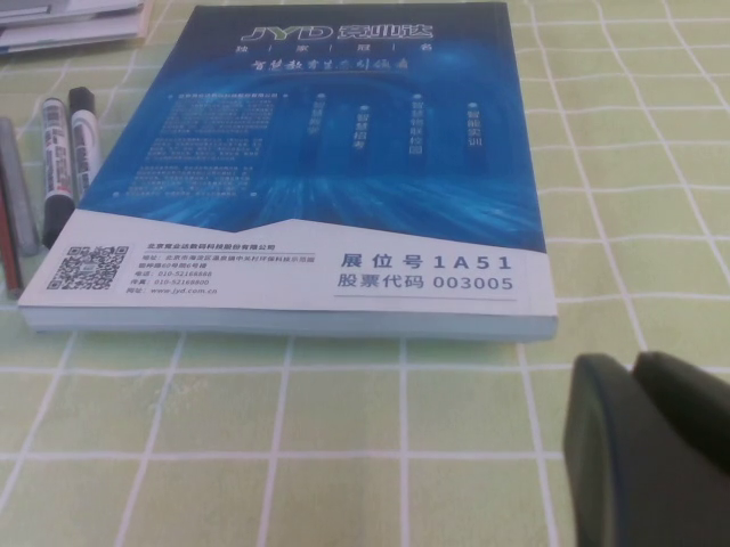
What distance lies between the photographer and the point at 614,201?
0.341 metres

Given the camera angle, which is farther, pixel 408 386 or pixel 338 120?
pixel 338 120

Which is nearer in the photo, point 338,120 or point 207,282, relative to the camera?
point 207,282

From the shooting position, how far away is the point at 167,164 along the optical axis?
337 mm

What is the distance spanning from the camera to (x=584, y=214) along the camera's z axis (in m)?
0.336

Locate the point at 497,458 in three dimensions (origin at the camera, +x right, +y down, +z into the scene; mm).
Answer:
(50, 62, 242)

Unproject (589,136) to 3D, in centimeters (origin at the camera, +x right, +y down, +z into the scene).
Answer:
(12.9, -8.0, 38.4)

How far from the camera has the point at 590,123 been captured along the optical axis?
1.288ft

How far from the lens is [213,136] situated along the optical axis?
0.352 m

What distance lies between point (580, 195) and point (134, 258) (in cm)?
21.5

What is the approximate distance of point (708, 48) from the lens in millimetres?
448

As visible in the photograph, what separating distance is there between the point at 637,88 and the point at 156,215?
293 mm

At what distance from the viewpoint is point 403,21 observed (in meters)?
0.434

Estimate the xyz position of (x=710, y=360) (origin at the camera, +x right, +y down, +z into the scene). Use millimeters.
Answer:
(136, 31, 267)

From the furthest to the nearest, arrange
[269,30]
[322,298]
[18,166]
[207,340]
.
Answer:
[269,30]
[18,166]
[207,340]
[322,298]

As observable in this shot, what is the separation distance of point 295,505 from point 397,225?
122mm

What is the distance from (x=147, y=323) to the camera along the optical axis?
0.903 feet

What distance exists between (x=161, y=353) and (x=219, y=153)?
10.8 centimetres

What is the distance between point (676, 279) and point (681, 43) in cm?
23.1

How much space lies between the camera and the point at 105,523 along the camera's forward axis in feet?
0.771

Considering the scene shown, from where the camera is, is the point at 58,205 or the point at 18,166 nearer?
the point at 58,205

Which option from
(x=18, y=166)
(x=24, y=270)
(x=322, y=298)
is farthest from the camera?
(x=18, y=166)

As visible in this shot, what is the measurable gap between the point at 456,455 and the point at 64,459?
14.3cm
